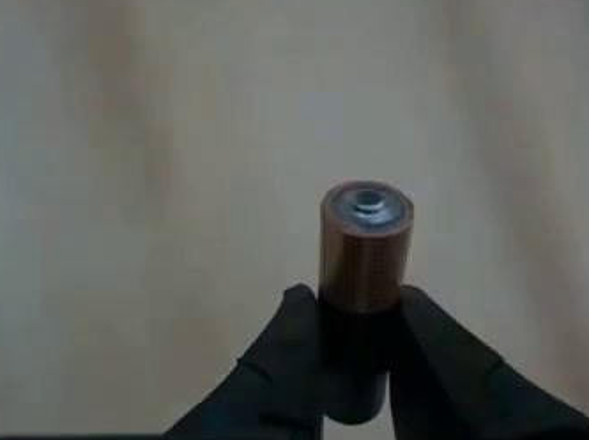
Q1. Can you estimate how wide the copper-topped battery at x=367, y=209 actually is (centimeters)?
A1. 1.3 centimeters

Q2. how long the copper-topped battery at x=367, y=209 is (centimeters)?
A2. 2.1 centimeters

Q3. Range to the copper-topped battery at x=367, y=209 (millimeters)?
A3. 88 millimeters

